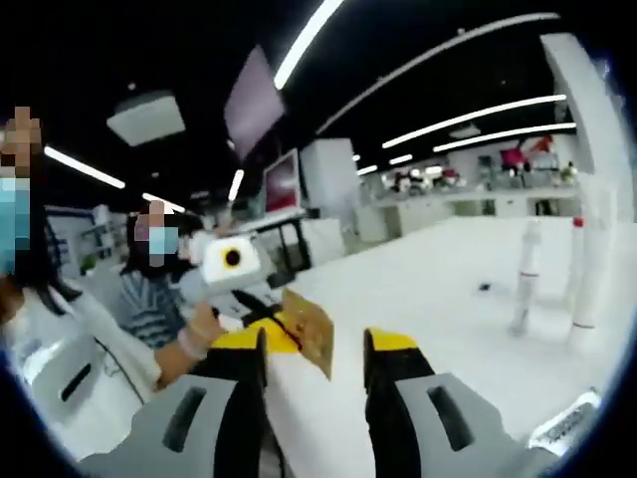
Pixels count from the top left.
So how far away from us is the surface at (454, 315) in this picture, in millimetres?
255 mm
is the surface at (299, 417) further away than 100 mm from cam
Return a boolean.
true
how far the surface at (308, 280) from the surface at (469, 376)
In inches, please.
18.5 in
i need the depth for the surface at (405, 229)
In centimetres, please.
299.8 cm
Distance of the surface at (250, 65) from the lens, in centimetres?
60.6 cm
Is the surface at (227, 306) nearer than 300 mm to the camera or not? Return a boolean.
true
